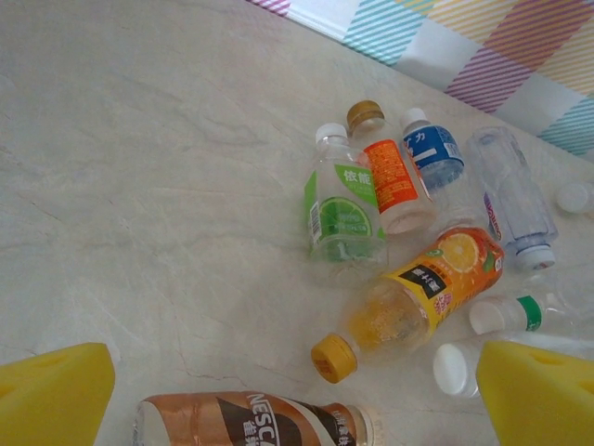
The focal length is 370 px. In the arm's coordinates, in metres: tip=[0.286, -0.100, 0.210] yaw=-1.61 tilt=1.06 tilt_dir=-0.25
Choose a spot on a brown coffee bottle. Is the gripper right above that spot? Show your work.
Brown coffee bottle: pixel (251, 421)
Where the gripper would land: (208, 412)
Gap right in the image ≈ 0.024 m
Gap up in the image ≈ -0.004 m
Image right, in the arm's axes = (cos(yaw), sin(yaw)) = (cos(-1.61), sin(-1.61)) = (-0.039, -0.999)
Image up, in the arm's axes = (-sin(yaw), cos(yaw)) = (0.999, -0.039)
Move = gap right × image right + gap up × image up = 0.024 × (-0.039, -0.999) + (-0.004) × (0.999, -0.039) = (-0.005, -0.024) m
Goal = tip + move = (0.286, -0.100) + (-0.005, -0.024) = (0.281, -0.124) m
Length of the move = √((-0.005)² + (-0.024)²) = 0.025 m
Lined up (within 0.02 m)? 0.025 ≥ 0.02, so no
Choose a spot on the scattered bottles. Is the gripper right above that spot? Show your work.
Scattered bottles: pixel (413, 297)
Where the gripper would land: (208, 412)
Gap right in the image ≈ 0.142 m
Gap up in the image ≈ 0.080 m
Image right, in the arm's axes = (cos(yaw), sin(yaw)) = (cos(-1.61), sin(-1.61)) = (-0.039, -0.999)
Image up, in the arm's axes = (-sin(yaw), cos(yaw)) = (0.999, -0.039)
Move = gap right × image right + gap up × image up = 0.142 × (-0.039, -0.999) + 0.080 × (0.999, -0.039) = (0.074, -0.145) m
Goal = tip + move = (0.286, -0.100) + (0.074, -0.145) = (0.360, -0.245) m
Length of the move = √(0.074² + (-0.145)²) = 0.163 m
Lined up (within 0.02 m)? 0.163 ≥ 0.02, so no
